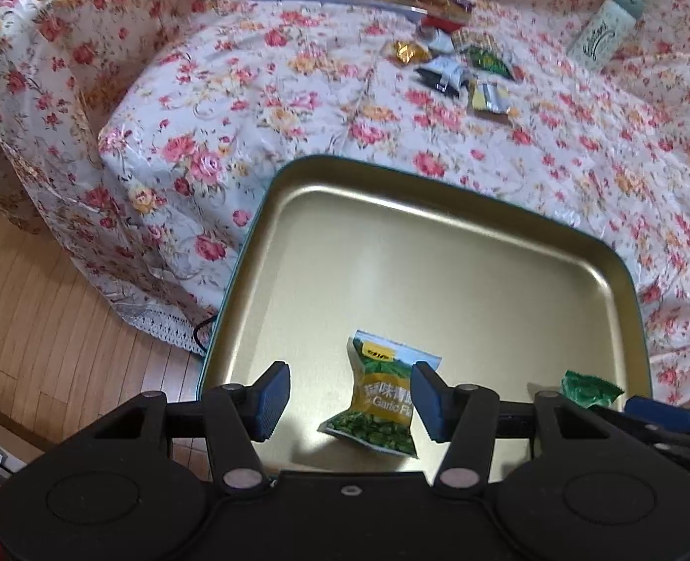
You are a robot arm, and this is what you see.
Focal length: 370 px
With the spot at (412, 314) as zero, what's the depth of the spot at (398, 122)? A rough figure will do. 2 inches
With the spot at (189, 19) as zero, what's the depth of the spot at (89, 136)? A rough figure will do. -3 inches
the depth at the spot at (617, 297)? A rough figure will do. 10 inches
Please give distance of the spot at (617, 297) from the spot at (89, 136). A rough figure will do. 21 inches
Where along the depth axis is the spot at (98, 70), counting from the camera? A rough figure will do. 11 inches
